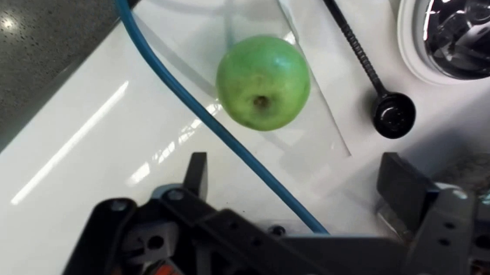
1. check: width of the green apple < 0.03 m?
no
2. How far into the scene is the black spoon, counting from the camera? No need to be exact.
roughly 0.29 m
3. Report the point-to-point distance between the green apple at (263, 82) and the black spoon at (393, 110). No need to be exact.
roughly 0.15 m
